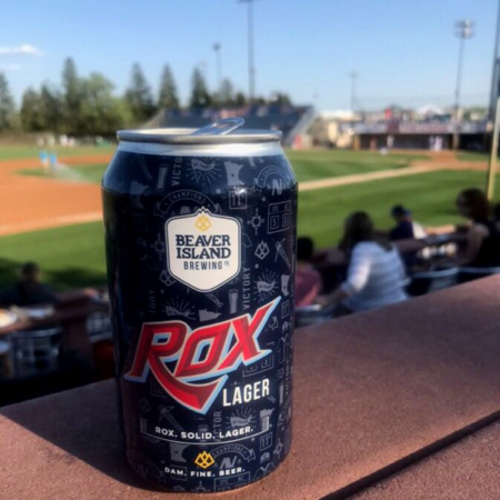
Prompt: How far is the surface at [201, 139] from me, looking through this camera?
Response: Around 29.7 centimetres.

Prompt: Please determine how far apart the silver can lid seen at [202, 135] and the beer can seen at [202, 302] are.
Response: Estimated: 5.5 centimetres.

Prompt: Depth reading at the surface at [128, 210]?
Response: It's roughly 29.9 centimetres from the lens.

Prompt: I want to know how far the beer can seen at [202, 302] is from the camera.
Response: It's 30.0 centimetres away.

